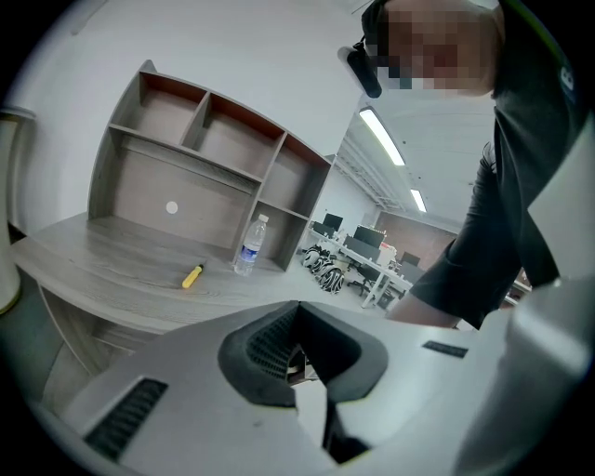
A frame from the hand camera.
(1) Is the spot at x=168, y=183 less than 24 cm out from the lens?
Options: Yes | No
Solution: No
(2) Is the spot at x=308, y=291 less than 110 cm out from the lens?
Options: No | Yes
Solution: Yes
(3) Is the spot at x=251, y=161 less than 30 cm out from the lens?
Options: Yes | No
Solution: No
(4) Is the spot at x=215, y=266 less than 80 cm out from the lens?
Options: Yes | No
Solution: Yes
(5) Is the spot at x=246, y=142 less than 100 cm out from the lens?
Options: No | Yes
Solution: Yes
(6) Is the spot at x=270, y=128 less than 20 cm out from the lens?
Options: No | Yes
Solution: No
